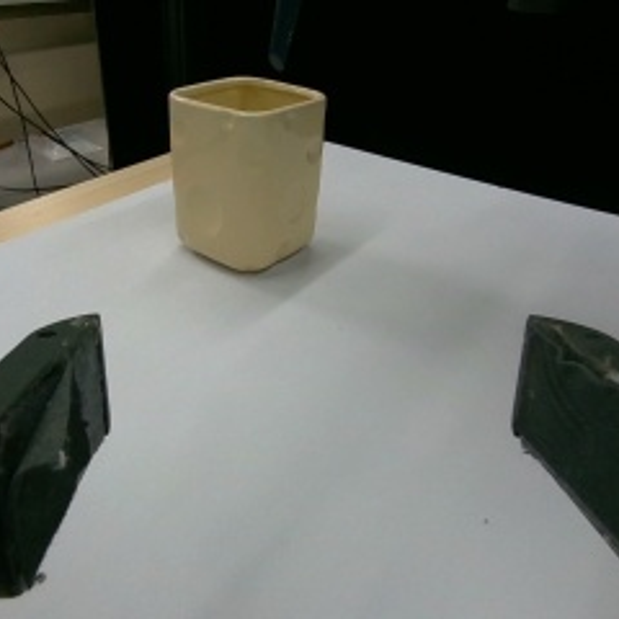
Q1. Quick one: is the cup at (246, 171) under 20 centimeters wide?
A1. Yes.

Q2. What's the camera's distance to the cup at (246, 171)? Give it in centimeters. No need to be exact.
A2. Approximately 34 centimeters.

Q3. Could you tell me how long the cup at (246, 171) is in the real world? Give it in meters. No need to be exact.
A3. 0.14 meters end to end.

